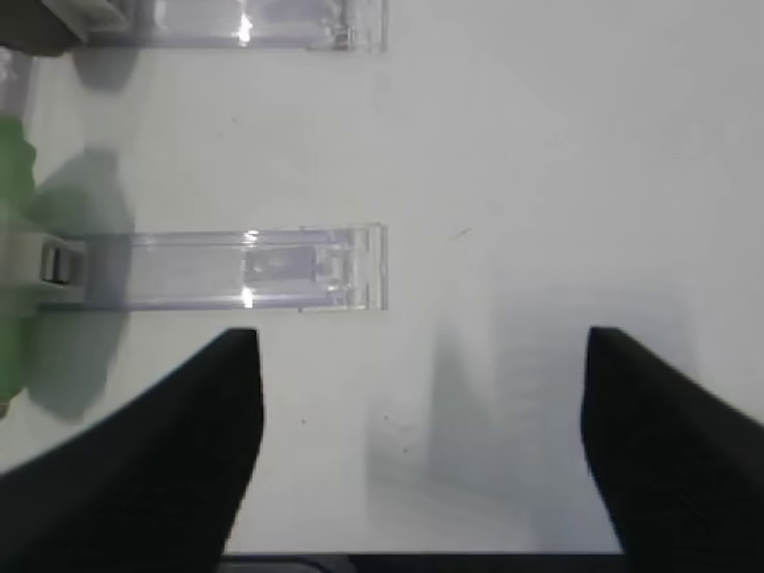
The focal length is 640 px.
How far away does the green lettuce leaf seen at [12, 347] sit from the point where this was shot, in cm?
25.3
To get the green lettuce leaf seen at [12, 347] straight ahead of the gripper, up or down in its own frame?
down
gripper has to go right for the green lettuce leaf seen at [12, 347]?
No.
